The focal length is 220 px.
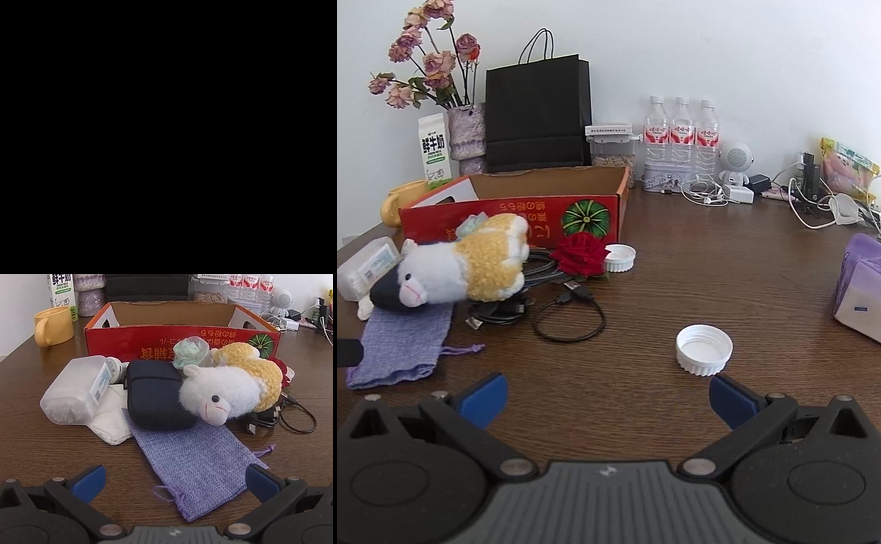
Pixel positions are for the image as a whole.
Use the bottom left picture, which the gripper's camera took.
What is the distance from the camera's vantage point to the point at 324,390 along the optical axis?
1.071 ft

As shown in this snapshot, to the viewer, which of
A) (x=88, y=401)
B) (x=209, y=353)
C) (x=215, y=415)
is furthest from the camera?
(x=209, y=353)

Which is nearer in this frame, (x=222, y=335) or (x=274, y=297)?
(x=222, y=335)

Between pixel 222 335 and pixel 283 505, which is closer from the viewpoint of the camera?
pixel 283 505

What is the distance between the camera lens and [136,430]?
22.3 centimetres

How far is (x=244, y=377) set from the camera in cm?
20.6

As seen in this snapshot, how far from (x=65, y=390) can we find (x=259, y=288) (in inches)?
29.20

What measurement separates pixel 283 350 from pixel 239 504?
428mm

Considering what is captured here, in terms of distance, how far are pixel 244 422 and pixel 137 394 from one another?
0.431ft

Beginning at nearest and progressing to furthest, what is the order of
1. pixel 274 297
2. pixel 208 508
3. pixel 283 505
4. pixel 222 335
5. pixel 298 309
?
pixel 283 505 < pixel 208 508 < pixel 222 335 < pixel 274 297 < pixel 298 309

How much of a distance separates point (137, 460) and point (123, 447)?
2.4 centimetres

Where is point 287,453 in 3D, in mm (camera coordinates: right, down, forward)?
(134, 50, 215)

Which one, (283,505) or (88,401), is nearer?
(283,505)

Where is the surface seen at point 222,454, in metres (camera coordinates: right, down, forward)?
(0.055, 0.045, 0.208)

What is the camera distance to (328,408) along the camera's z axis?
0.924 ft

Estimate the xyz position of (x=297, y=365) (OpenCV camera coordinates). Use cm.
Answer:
(27.4, -9.3, 39.7)

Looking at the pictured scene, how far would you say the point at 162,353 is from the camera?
0.35m

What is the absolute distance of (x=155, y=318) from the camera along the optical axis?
0.53 m

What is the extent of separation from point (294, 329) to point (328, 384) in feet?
1.25

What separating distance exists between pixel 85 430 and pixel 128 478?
8.5 cm

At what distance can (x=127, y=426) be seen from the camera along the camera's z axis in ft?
0.77

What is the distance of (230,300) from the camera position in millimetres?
639

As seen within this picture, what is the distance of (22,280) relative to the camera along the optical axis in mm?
635
